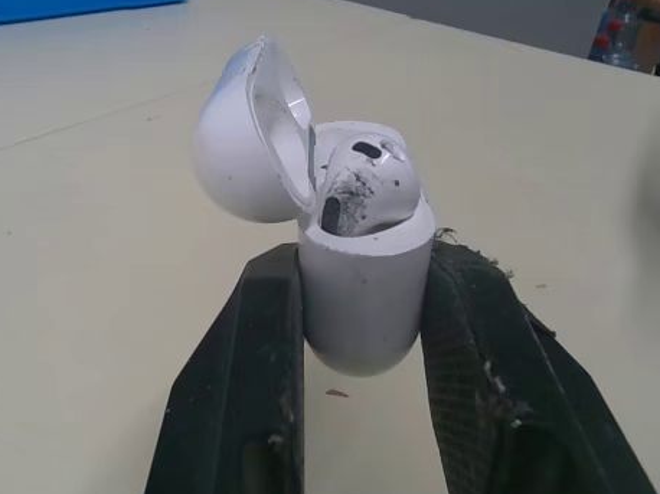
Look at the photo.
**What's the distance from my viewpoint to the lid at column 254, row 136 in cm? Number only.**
7.0

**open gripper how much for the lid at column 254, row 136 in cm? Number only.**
1.6

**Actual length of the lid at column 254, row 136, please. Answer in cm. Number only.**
2.5

